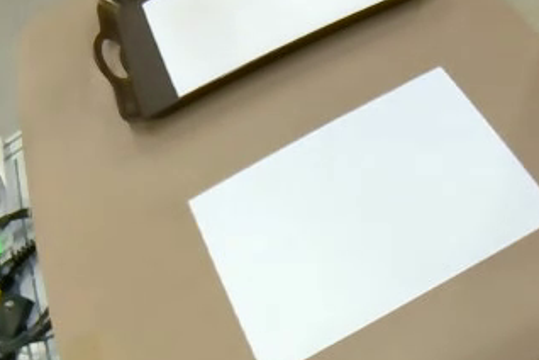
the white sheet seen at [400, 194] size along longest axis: 0.258 meters
